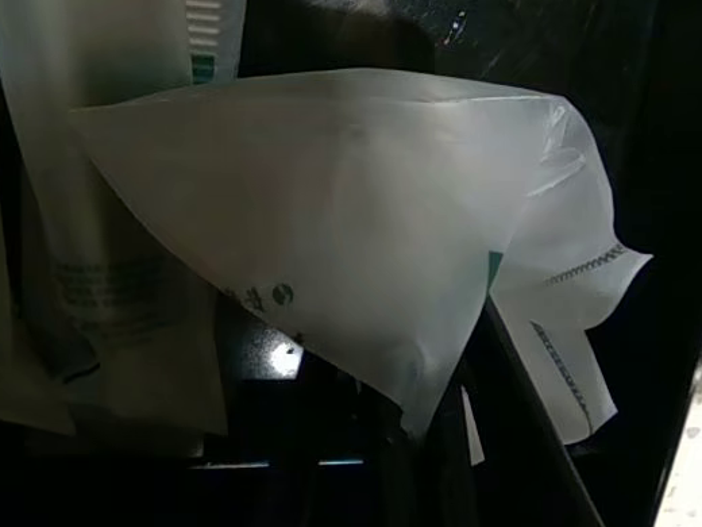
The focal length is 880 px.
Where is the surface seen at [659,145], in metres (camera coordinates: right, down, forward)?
(0.062, -0.023, 0.180)

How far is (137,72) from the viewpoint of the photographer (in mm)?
159

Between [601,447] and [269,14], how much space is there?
0.114m

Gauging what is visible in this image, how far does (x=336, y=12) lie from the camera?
0.576ft

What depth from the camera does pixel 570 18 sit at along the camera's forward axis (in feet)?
0.600

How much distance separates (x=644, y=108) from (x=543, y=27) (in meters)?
0.026

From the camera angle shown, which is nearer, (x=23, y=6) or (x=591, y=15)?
(x=23, y=6)

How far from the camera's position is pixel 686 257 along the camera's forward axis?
0.563ft

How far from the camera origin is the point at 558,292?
124mm

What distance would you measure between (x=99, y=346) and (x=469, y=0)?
0.329 feet

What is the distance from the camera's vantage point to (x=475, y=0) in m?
0.179

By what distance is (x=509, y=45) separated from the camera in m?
0.183

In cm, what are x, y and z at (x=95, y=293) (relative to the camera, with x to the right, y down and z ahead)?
(-4.9, 0.6, 16.6)

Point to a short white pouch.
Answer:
[340, 215]

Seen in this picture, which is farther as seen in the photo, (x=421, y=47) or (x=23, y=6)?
(x=421, y=47)

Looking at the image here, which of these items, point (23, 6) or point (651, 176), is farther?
point (651, 176)

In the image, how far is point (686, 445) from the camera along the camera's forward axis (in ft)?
0.770
